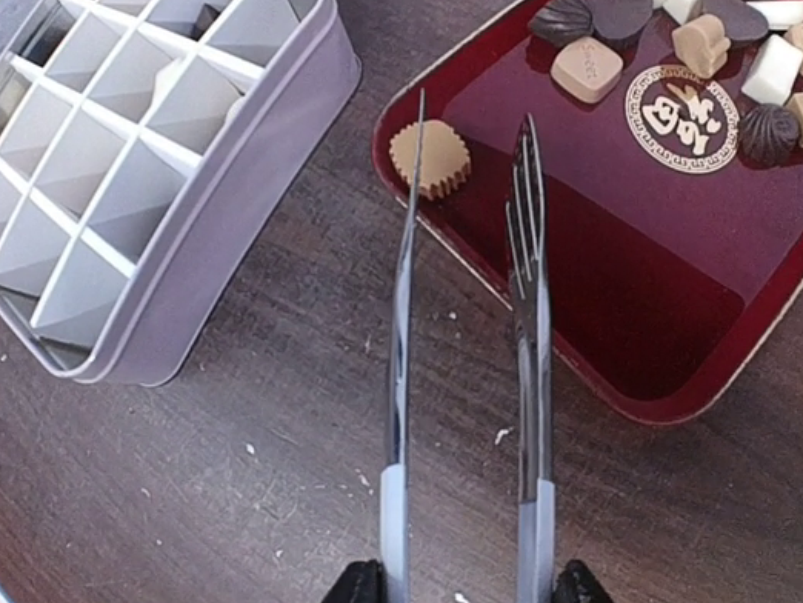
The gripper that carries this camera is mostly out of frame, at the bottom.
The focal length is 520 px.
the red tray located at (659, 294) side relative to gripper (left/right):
right
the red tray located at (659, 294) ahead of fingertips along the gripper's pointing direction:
11.8 cm
